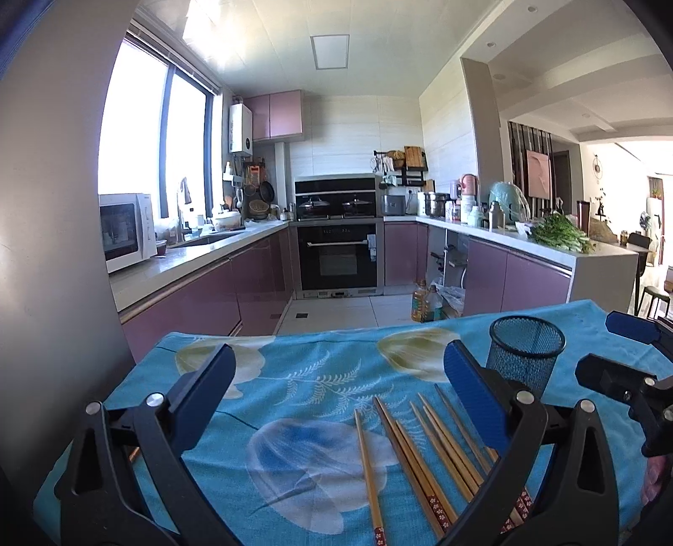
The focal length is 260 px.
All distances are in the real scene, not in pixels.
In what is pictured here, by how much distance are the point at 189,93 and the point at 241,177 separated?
1.04m

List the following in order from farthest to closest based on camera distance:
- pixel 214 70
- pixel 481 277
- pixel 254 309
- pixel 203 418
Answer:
pixel 214 70
pixel 254 309
pixel 481 277
pixel 203 418

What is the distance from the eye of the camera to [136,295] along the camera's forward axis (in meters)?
0.48

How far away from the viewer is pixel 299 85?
2231 mm

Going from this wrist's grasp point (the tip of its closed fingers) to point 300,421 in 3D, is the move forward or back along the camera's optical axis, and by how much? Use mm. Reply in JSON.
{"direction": "forward", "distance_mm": 111}

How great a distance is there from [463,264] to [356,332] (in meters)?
1.49

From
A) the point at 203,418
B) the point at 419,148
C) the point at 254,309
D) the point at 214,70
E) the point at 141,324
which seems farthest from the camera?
the point at 419,148

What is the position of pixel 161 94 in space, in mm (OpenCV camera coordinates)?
(-1261, -1257, 1175)

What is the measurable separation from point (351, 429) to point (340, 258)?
2.31 m

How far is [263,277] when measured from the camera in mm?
1649

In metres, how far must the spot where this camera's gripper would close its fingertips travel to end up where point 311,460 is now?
0.15

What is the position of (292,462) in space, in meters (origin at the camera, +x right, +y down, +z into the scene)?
(-0.043, 0.176, 0.188)

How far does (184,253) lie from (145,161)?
927 millimetres

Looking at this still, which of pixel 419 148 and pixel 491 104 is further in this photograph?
pixel 419 148

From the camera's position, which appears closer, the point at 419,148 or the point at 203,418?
the point at 203,418

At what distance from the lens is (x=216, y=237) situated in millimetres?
1639

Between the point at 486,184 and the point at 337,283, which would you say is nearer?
the point at 486,184

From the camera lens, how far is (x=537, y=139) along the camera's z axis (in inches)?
103.77

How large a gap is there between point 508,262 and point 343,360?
3.274 feet

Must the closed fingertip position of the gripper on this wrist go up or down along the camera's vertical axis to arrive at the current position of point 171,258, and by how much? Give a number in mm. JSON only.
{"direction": "up", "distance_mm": 81}

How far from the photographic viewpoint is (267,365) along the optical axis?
339 mm

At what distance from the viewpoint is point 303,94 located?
2458 mm

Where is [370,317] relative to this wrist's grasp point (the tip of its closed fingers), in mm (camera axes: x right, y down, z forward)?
(266, 356, 2015)

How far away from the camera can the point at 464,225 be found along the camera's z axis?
145.4 cm

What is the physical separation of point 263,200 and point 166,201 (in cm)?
138.0

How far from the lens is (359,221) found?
241.4 cm

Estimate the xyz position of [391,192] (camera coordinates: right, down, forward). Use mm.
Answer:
(600, -910, 2844)
